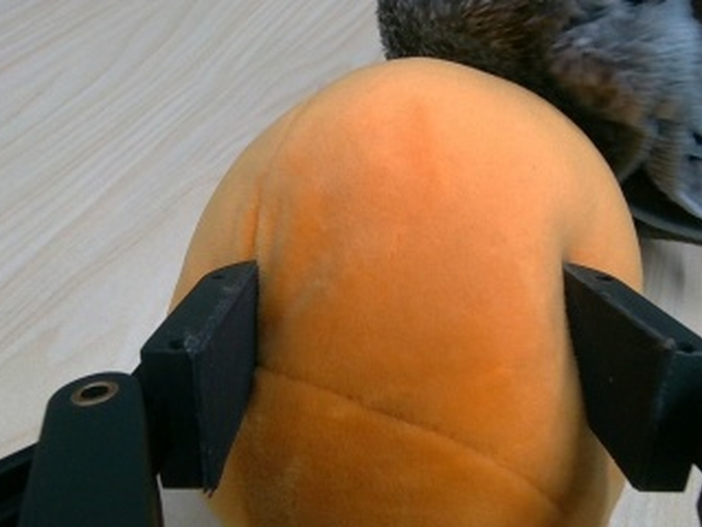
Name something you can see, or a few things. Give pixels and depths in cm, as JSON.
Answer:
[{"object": "ball", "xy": [413, 286], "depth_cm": 8.2}]

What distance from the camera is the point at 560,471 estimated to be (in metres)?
0.079

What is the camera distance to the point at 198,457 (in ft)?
0.221

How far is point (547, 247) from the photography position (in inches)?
3.42

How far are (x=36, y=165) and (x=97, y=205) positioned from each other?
0.141 feet

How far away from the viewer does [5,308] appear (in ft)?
0.595

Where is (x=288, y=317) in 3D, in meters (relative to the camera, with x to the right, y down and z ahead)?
(-0.011, 0.010, 0.088)

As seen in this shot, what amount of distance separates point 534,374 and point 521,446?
0.012 metres

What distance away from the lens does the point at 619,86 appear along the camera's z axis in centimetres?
13.3

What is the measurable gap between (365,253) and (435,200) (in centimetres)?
1.6

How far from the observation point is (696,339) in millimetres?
66

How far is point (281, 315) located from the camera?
89mm

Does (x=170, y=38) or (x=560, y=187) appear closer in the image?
(x=560, y=187)

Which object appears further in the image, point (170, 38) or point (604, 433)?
point (170, 38)

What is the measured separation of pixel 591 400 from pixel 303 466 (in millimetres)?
51

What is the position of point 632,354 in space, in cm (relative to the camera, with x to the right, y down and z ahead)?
(4.2, 1.4, 7.0)

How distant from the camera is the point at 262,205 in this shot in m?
0.097
